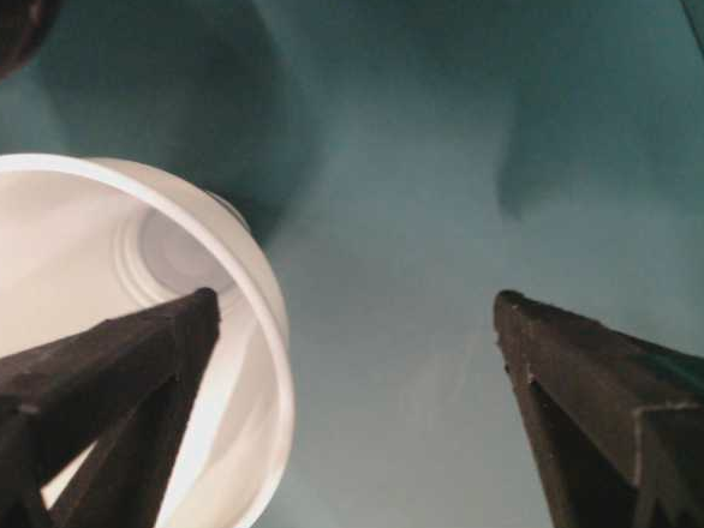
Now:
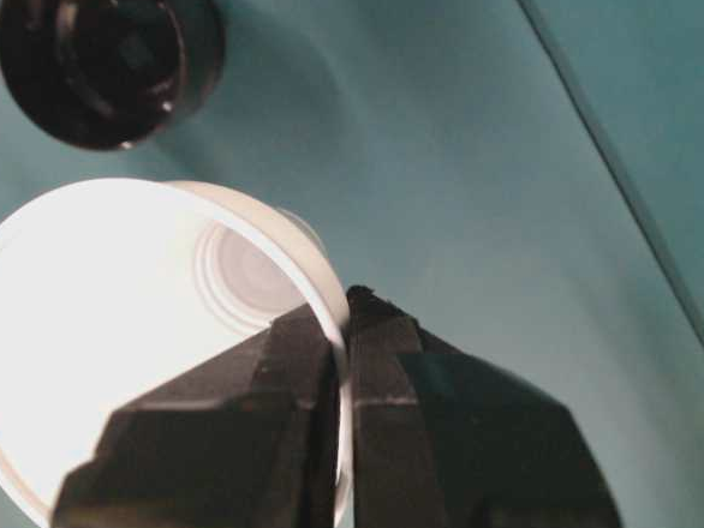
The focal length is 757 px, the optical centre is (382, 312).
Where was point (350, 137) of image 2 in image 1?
[290, 120]
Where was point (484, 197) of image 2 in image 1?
[542, 237]
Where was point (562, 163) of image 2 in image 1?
[692, 178]
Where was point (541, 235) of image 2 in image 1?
[640, 308]
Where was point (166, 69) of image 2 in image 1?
out of view
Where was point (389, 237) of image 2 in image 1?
[364, 304]
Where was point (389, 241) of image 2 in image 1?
[364, 313]
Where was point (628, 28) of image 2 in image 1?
out of view
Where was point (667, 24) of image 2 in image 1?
out of view
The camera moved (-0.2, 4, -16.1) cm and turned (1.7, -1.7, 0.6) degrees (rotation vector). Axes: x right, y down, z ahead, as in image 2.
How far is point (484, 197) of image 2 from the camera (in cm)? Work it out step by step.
Same point in image 1: (542, 237)
Lens distortion: small
With the camera's turn undone = (542, 237) rotated by (-1.7, 1.7, -0.6) degrees = (564, 257)
Disparity in x = 564 - 484 = 80 px
Pixels from centre = 564 - 382 = 182 px
Depth = (focal length * move right - pixels from centre * move ahead) / disparity = (757 * (-0.2) - 182 * (-16.1)) / 80 = (-151.4 - (-2930.2)) / 80 = 2778.8 / 80 = 34.7 cm
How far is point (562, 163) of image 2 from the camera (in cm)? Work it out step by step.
Same point in image 1: (692, 178)
Lens distortion: small
With the camera's turn undone = (692, 178) rotated by (-1.7, 1.7, -0.6) degrees = (716, 196)
Disparity in x = 716 - 562 = 154 px
Pixels from centre = 716 - 382 = 334 px
Depth = (focal length * move right - pixels from centre * move ahead) / disparity = (757 * (-0.2) - 334 * (-16.1)) / 154 = (-151.4 - (-5377.4)) / 154 = 5226 / 154 = 33.9 cm
